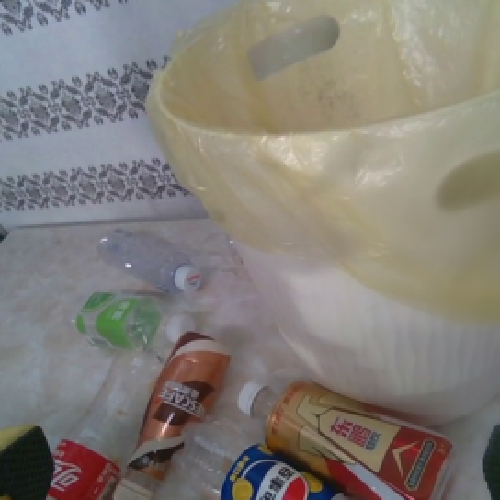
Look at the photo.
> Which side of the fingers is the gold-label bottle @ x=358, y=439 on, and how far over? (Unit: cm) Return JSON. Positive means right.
{"right_cm": 6.7}
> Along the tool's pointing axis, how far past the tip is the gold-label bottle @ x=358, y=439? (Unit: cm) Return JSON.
{"answer_cm": 17.4}
